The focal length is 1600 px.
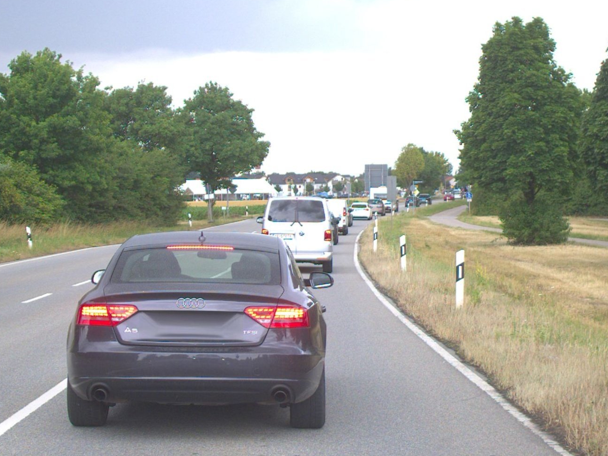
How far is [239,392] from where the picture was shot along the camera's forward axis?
33.4ft

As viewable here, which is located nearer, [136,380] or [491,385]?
[136,380]

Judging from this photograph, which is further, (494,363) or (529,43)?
(529,43)

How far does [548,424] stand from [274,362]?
106 inches

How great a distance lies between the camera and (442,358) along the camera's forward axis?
17512 mm

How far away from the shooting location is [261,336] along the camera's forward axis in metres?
10.3

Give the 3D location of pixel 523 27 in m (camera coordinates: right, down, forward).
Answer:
(10.06, -9.10, 73.42)

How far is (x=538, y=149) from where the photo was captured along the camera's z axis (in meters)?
72.0

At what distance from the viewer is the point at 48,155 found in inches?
3132

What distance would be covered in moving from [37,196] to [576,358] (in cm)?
6354

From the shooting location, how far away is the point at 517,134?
237 feet

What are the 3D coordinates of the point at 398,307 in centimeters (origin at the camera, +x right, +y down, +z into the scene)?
(158, 133, 2683)

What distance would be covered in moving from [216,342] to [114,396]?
0.74m

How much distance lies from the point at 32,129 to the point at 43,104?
1358 mm

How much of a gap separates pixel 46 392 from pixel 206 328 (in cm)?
393

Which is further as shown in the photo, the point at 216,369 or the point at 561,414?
the point at 561,414

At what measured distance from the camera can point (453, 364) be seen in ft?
55.4

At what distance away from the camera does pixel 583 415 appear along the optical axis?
1152cm

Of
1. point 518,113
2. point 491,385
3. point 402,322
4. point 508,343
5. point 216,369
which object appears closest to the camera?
point 216,369

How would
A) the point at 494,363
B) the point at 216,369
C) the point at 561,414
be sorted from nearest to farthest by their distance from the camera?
the point at 216,369, the point at 561,414, the point at 494,363

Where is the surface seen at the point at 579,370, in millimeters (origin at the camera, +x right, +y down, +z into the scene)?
(2405, 1240, 14019)

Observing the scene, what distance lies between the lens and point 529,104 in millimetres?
71784

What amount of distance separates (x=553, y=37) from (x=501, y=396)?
202ft
